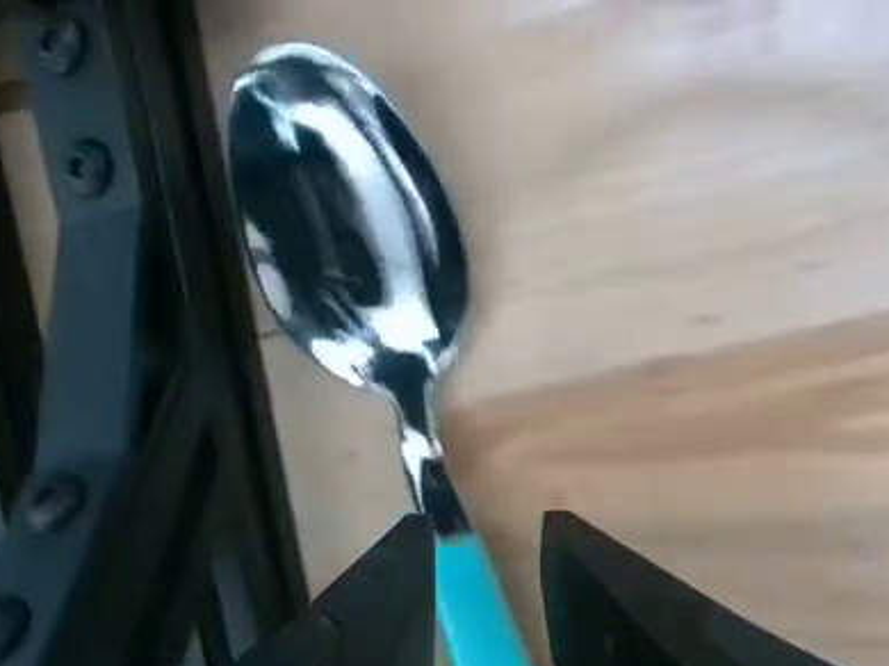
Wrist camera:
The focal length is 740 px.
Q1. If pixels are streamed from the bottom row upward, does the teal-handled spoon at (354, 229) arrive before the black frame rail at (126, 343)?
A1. no

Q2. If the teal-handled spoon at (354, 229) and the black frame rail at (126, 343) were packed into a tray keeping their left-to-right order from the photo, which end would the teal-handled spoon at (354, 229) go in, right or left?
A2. right

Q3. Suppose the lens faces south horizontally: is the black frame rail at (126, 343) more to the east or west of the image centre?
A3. east

